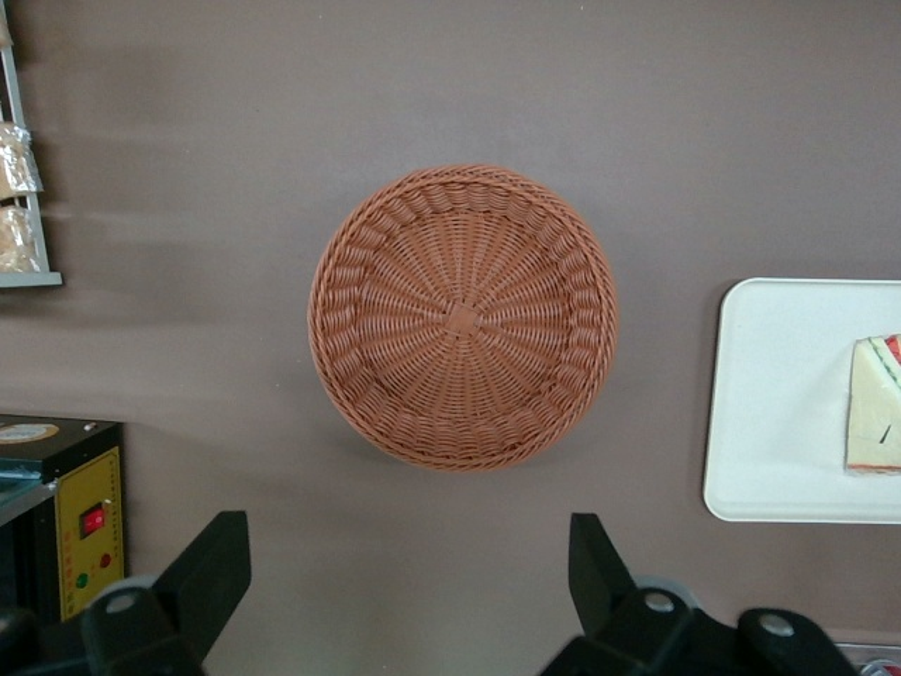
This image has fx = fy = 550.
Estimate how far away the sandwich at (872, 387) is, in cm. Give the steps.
Actual size: about 14.7 cm
Edge pixels: (872, 337), (872, 471)
Apparent size = 471 - 337 = 134 px
Depth = focal length * actual size / apparent size = 550 * 14.7 / 134 = 60.3 cm
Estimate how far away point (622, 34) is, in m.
0.523
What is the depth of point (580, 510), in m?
0.601
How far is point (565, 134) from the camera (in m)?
0.538
